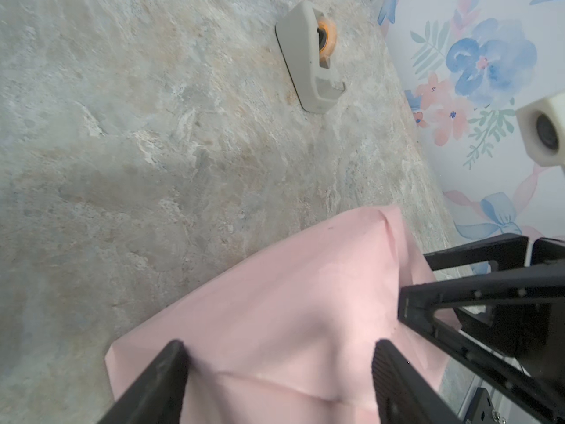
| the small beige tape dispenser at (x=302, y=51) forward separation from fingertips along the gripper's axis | 32.7 cm |
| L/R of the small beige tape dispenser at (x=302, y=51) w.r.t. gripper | Right |
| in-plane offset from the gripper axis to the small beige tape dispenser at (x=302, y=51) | Right by 2.8 cm; up by 6.2 cm |
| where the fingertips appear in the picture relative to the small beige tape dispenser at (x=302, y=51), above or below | Below |
